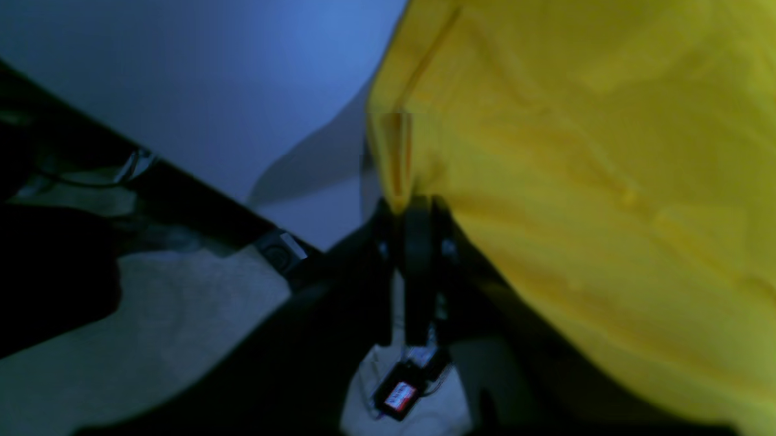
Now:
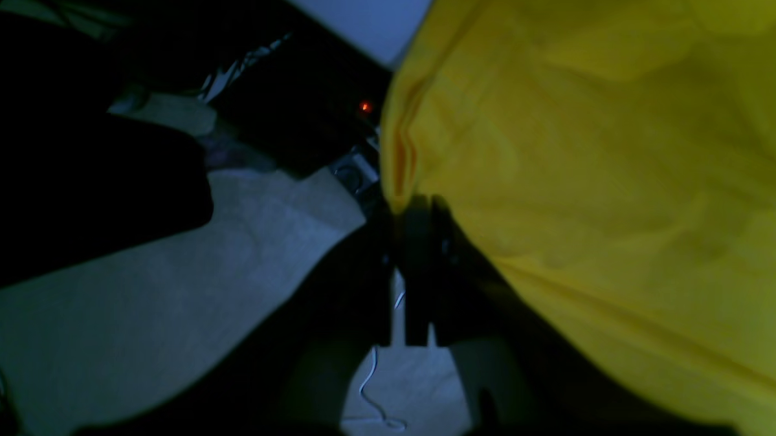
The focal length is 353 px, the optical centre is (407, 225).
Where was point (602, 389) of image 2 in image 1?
on the gripper
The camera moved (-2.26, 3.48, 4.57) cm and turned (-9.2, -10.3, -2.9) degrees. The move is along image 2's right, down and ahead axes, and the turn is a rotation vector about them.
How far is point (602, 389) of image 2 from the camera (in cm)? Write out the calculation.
Match in image 1: it moves with the camera, so can't triangulate
Depth: about 5.3 cm
